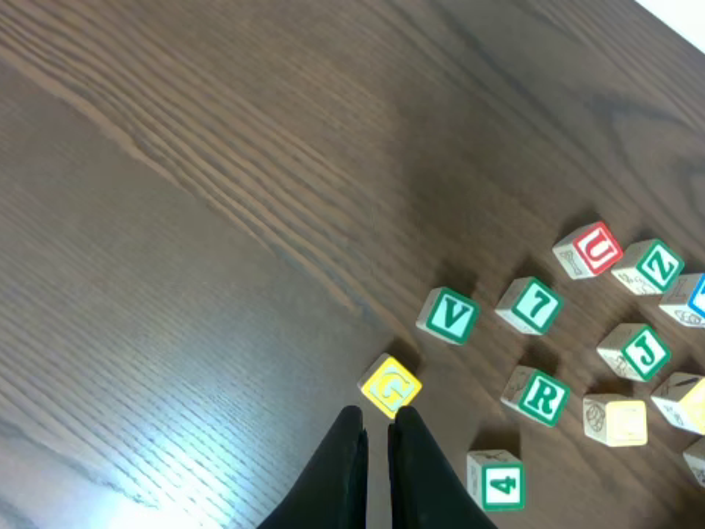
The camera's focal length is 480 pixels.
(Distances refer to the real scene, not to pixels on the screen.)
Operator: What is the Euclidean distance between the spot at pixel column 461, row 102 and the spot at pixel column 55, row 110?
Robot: Going straight from the spot at pixel column 461, row 102 to the spot at pixel column 55, row 110 covers 29.5 cm.
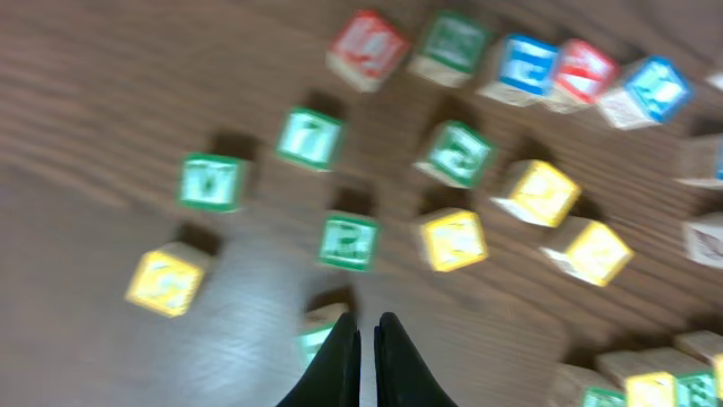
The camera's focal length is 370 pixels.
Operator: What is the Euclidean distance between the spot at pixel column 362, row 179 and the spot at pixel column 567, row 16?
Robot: Going straight from the spot at pixel column 362, row 179 to the spot at pixel column 567, row 16 covers 17.6 cm.
